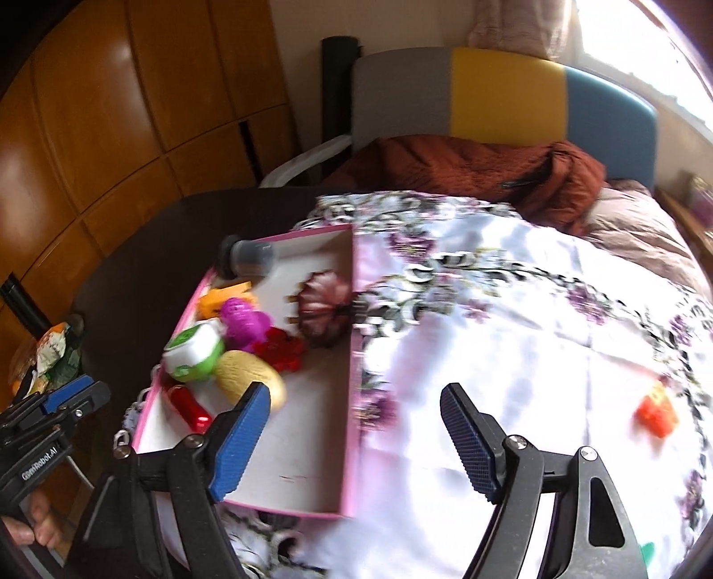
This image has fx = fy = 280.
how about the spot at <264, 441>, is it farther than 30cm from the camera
No.
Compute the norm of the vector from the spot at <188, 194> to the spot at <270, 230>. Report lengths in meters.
0.761m.
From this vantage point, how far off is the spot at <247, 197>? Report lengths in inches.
21.6in.
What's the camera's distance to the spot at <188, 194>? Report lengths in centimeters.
86.2cm.
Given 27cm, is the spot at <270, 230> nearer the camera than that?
No.
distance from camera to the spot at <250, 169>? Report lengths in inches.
42.8in.
